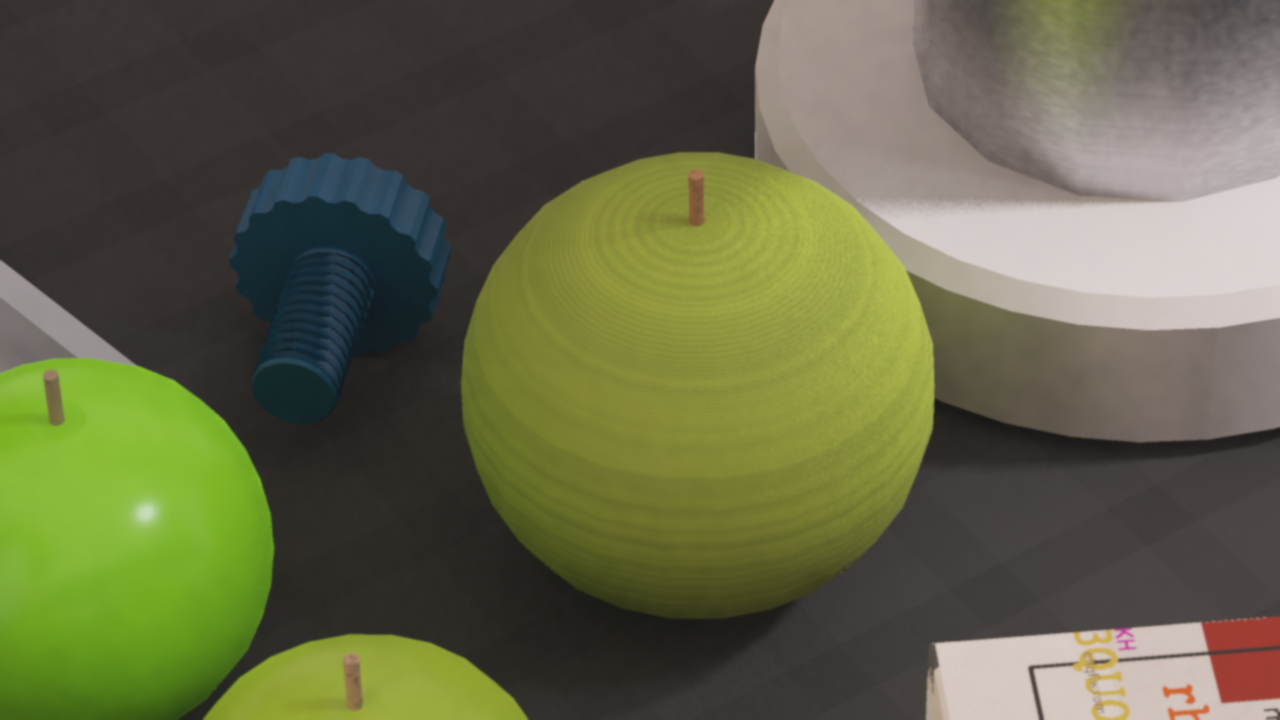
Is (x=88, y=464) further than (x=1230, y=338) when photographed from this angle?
No

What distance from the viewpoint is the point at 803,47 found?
842mm

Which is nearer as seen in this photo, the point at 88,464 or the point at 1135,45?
the point at 88,464

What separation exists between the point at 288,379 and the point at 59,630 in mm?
87

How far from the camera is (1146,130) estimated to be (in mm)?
798

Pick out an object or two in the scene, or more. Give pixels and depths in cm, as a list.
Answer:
- bolt [333, 275]: 81.1 cm

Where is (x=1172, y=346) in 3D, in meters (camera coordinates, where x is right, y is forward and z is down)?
(0.093, 0.793, -0.002)

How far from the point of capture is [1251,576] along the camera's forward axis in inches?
31.08

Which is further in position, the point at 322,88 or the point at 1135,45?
the point at 322,88

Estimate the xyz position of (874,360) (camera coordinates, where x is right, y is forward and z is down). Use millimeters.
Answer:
(38, 746, 0)

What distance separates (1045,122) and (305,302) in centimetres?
13.5

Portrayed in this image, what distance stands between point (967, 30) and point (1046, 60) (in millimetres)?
18

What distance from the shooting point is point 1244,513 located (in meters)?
0.801

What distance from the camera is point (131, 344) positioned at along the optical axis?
83.7 cm

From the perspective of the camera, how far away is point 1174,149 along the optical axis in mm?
801

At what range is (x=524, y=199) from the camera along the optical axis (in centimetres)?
86.5

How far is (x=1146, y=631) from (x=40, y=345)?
0.233 m

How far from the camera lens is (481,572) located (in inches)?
31.22
